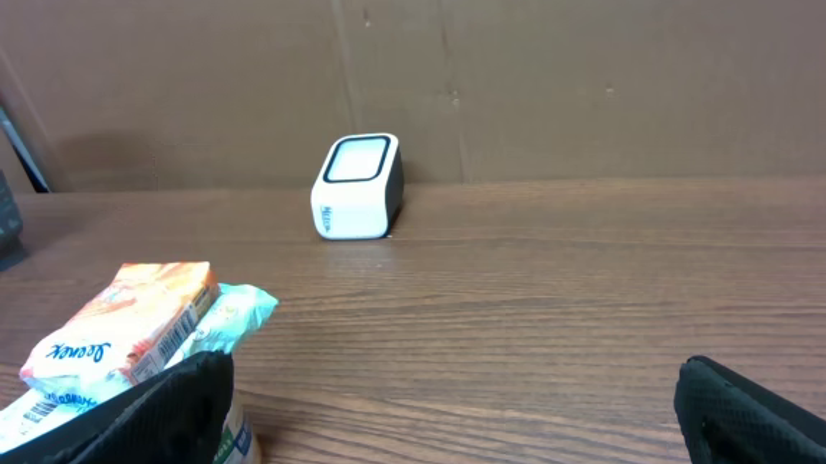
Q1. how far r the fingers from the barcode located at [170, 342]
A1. 192 mm.

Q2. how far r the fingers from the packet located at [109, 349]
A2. 193 mm.

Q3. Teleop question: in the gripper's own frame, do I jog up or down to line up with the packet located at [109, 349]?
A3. Down.

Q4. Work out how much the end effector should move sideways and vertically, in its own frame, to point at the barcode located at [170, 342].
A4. Left 139 mm and down 82 mm.

